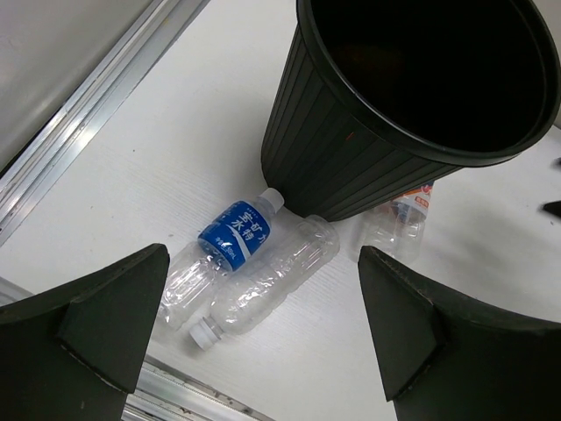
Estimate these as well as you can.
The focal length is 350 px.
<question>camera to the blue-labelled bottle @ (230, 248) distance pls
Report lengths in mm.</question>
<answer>I'd estimate 389 millimetres.</answer>
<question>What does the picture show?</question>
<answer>Plastic bottles lie beside a black bin on a white surface, with dark gripper fingers in the foreground.</answer>
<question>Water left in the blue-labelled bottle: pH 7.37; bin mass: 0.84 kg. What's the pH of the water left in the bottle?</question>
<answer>The water's pH is 7.37.</answer>
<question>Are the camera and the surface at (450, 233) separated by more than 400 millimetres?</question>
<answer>Yes</answer>
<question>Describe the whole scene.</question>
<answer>A black ribbed bin stands on a white surface with clear plastic bottles lying around its base. Two dark gripper fingers reach in from the bottom of the view, and metal rails run along the left and lower edges.</answer>
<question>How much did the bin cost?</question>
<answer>Can't tell from the photo.</answer>
